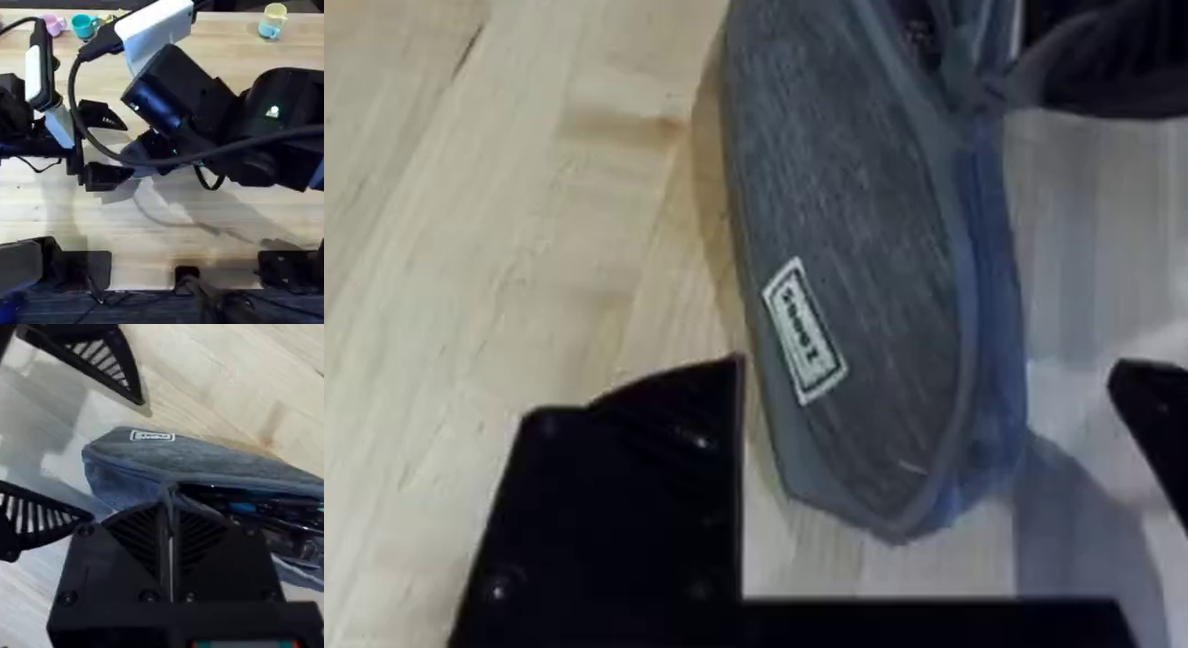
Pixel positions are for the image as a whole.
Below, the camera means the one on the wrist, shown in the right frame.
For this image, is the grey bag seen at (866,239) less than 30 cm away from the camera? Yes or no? yes
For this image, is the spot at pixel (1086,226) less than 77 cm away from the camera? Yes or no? yes
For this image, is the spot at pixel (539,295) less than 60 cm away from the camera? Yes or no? yes
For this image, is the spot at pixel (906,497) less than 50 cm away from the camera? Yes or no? yes
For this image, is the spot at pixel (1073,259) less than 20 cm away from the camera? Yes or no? no
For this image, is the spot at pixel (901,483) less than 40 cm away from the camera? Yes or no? yes
